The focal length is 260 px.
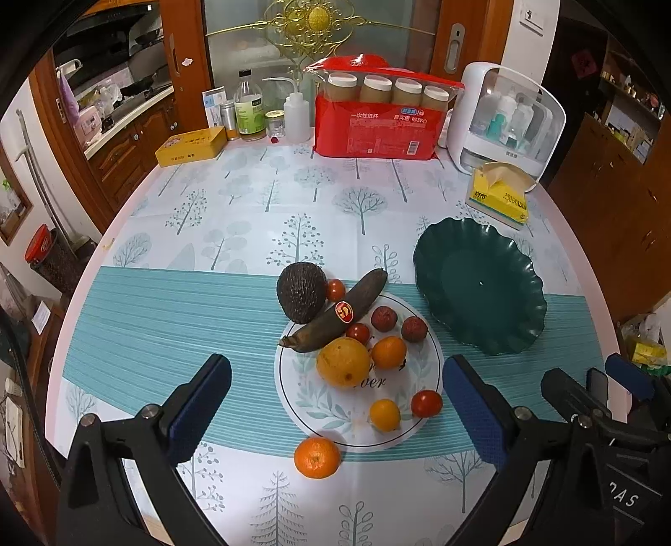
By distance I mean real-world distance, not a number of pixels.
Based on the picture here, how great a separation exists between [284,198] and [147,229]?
0.277 m

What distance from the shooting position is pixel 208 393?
3.36 inches

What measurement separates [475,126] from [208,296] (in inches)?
23.80

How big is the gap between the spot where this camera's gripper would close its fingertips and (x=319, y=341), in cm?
14.0

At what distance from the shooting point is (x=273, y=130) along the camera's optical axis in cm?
56.2

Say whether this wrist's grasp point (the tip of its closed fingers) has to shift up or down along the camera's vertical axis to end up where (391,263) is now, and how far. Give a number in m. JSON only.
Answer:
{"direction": "up", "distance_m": 0.065}

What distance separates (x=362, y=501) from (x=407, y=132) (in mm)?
622

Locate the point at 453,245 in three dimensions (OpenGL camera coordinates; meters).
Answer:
(0.192, 0.062, -0.382)

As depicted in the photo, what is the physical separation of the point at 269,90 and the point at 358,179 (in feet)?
1.102

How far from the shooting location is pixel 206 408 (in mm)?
82

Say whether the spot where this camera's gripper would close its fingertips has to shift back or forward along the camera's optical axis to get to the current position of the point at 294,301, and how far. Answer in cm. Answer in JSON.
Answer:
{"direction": "forward", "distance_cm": 14.8}

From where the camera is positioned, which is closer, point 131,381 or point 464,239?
point 131,381

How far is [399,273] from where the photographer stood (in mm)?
358

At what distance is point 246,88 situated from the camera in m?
0.456

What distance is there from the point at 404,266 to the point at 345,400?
20.5cm

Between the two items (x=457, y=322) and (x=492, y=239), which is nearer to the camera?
(x=457, y=322)

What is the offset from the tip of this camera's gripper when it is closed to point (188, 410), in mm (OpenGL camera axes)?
(-49, -8, 60)

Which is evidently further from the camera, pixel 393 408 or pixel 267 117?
pixel 267 117

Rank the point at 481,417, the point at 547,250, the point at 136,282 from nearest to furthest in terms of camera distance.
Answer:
1. the point at 481,417
2. the point at 136,282
3. the point at 547,250

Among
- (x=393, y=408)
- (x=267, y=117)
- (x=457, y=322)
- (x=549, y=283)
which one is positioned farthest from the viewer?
(x=267, y=117)

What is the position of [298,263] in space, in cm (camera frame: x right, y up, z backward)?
(-4.1, 2.3, -29.1)

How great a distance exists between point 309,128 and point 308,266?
444mm

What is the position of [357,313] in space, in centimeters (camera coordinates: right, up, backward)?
(2.7, -3.2, -29.2)

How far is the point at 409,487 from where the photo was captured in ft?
0.684

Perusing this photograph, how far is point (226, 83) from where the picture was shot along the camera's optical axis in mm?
504

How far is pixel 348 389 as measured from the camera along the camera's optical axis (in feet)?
0.888

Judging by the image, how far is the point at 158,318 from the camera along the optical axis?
0.302 metres
